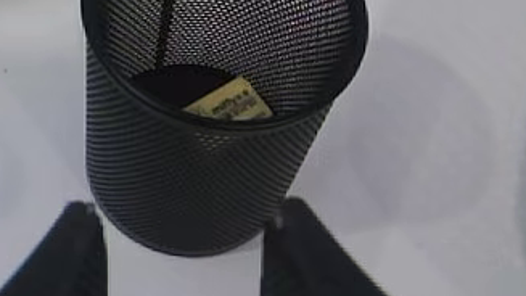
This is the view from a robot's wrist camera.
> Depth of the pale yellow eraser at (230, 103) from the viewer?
~306 mm
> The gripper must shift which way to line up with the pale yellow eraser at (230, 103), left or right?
Right
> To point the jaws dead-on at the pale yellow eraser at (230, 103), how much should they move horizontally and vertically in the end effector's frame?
22 mm right, then 70 mm down
